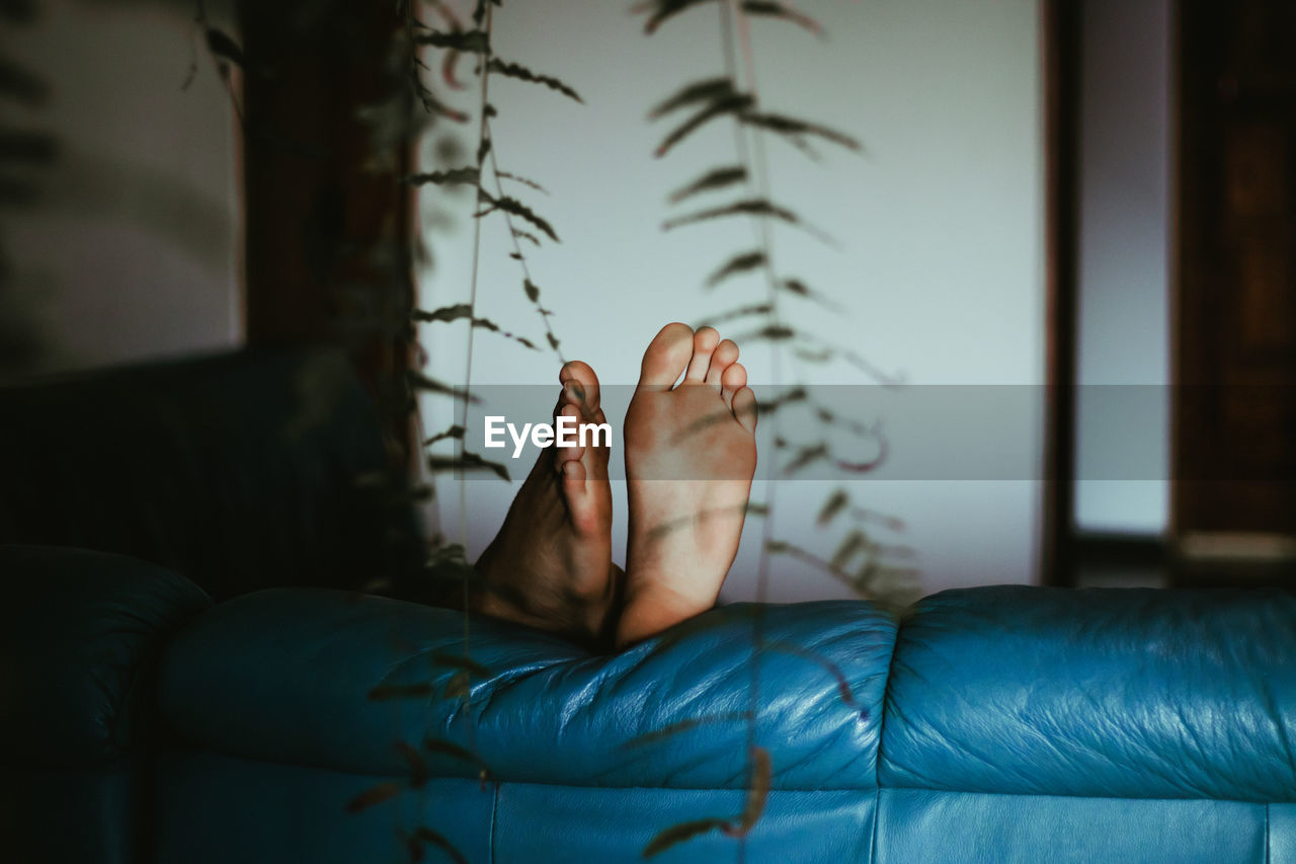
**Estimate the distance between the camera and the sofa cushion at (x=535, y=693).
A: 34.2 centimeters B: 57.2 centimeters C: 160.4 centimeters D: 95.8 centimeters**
D

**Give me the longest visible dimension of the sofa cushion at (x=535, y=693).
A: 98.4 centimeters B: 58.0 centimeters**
B

